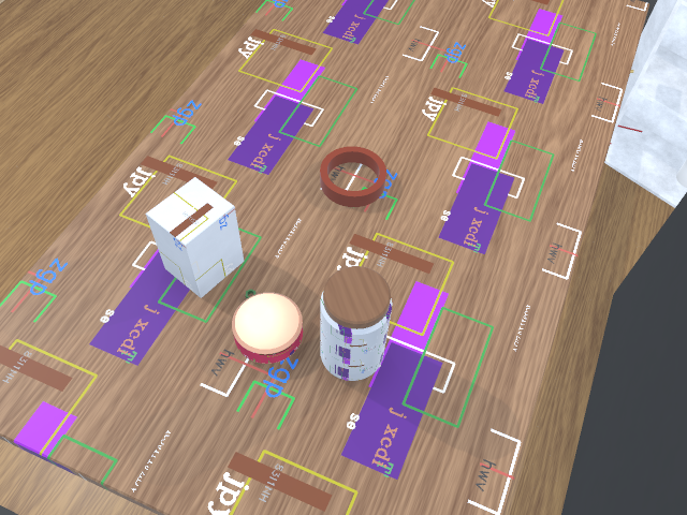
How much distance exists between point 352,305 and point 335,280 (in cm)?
3.5

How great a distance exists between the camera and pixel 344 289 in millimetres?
696

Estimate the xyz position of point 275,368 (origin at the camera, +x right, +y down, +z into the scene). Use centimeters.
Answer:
(-8.3, 13.5, 79.9)

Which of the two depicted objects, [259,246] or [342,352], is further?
[259,246]

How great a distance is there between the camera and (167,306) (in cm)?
84.4

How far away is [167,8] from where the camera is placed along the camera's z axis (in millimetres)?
2686

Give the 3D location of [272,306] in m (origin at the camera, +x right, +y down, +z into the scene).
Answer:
(-0.087, 0.060, 0.808)

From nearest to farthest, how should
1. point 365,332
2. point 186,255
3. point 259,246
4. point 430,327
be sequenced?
point 365,332, point 186,255, point 430,327, point 259,246

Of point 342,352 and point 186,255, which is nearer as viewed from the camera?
point 342,352

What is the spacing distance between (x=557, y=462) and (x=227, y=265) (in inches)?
47.54

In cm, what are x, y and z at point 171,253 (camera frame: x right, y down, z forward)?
(-21.1, -0.5, 81.1)

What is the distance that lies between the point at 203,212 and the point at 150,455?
0.280 m

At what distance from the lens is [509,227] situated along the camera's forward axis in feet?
3.053

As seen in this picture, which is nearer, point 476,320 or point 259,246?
point 476,320

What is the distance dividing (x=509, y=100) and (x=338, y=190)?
362 mm

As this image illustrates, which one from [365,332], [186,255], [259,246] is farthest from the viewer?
[259,246]

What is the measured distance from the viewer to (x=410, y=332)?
83.2cm

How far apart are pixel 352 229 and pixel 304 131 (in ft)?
0.663

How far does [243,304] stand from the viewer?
0.808 metres

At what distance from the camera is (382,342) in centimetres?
74.0

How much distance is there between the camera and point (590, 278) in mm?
2007

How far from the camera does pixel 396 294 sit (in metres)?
0.863

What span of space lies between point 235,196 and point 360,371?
13.16 inches
